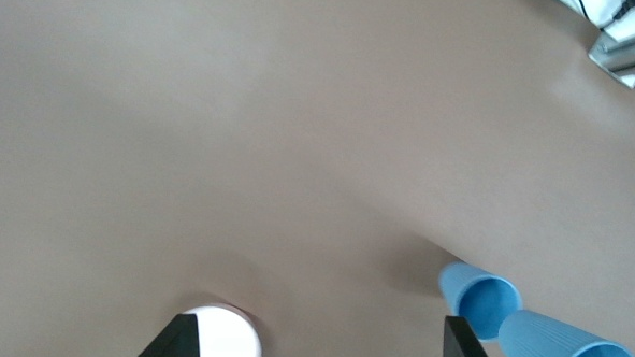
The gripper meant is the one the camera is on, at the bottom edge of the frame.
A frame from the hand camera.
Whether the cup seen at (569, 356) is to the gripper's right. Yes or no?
Yes.

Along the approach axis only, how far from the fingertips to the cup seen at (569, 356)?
0.179 m.

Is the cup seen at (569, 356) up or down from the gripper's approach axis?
Down.

